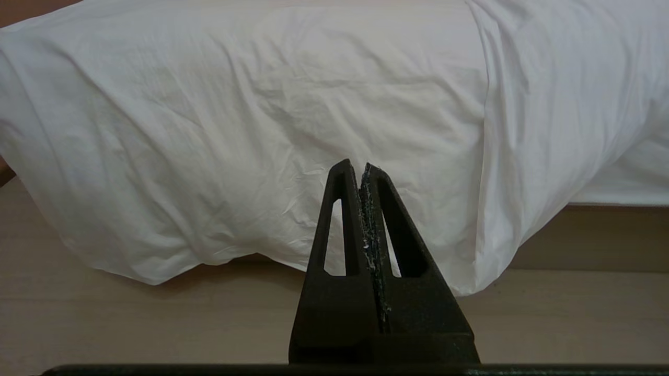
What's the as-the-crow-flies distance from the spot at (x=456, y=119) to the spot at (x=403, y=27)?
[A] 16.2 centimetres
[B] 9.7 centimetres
A
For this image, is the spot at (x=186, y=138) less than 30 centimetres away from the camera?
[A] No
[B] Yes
A
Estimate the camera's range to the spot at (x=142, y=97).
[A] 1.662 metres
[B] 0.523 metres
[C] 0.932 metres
B
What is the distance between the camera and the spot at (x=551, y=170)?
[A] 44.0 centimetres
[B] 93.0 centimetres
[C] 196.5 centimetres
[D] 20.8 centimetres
A
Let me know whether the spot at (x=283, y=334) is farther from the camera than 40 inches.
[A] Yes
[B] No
B
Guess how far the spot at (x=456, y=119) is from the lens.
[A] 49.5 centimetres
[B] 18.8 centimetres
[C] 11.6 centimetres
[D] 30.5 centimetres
A
